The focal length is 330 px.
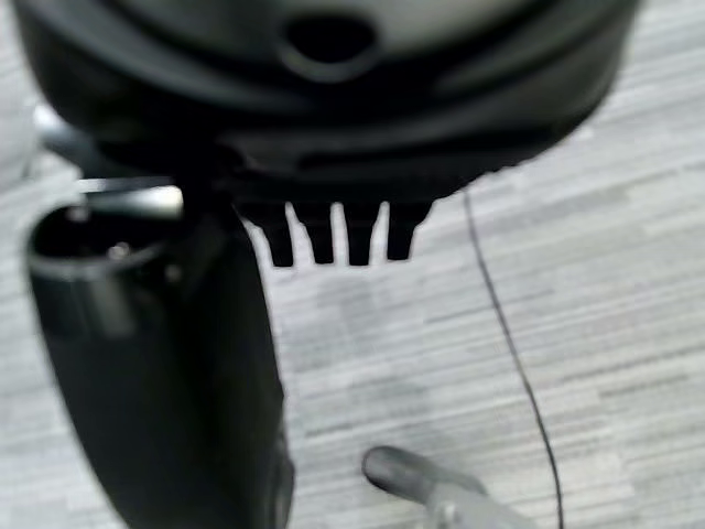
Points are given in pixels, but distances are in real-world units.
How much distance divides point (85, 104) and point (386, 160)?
0.152ft

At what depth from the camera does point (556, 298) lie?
1.887 feet

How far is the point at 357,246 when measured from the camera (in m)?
0.179

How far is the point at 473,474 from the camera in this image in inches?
21.10

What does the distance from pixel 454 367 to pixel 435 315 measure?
3.64 inches

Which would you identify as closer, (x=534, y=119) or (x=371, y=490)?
(x=534, y=119)

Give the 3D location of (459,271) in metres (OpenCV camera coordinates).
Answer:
(0.196, -0.008, 0.600)

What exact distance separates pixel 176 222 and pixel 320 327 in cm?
57.4

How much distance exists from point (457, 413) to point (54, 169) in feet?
3.859

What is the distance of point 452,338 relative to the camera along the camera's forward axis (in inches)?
22.76

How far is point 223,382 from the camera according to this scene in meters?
0.067

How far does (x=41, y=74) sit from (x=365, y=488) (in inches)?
25.15

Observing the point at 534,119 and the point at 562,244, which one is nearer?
the point at 534,119

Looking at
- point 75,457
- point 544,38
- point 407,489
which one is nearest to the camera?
point 544,38

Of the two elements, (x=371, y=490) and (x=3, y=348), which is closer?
(x=371, y=490)

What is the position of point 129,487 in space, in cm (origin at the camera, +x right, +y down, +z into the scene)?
(-4.2, 4.0, 6.2)

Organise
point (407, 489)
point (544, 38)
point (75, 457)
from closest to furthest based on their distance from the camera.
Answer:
point (544, 38) → point (407, 489) → point (75, 457)

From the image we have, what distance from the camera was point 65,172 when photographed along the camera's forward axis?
894 millimetres

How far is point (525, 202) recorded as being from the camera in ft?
2.048

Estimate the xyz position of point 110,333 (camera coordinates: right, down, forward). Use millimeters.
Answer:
(-36, 9, 50)

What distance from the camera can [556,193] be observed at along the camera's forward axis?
2.036 feet

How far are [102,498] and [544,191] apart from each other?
102.9 centimetres

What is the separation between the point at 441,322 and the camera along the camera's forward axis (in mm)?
585
